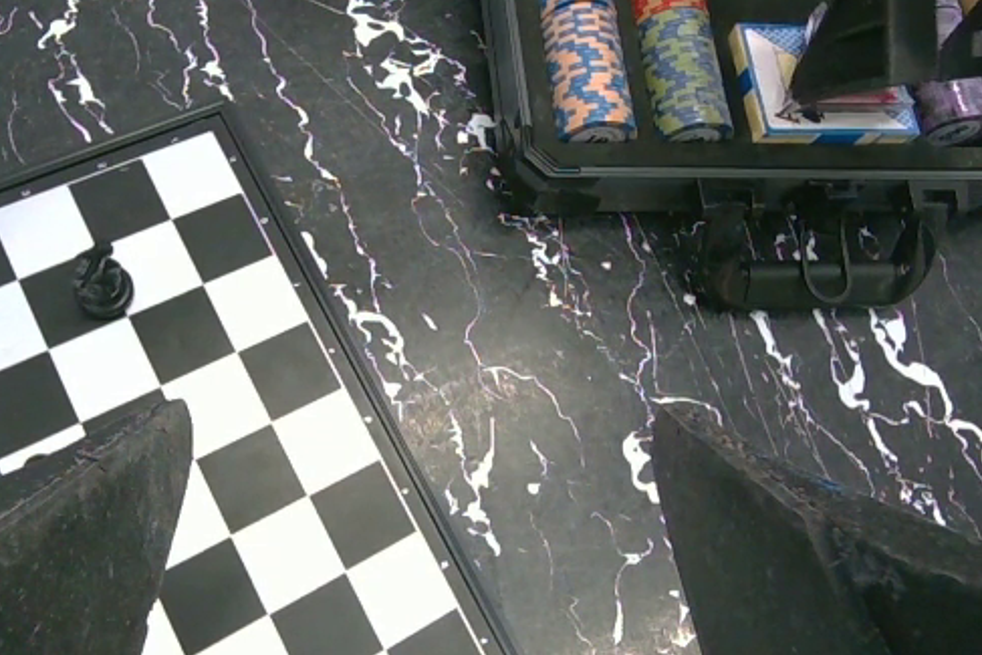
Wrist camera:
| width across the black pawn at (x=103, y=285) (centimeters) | 2.2 |
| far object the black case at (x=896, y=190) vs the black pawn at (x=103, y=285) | black case |
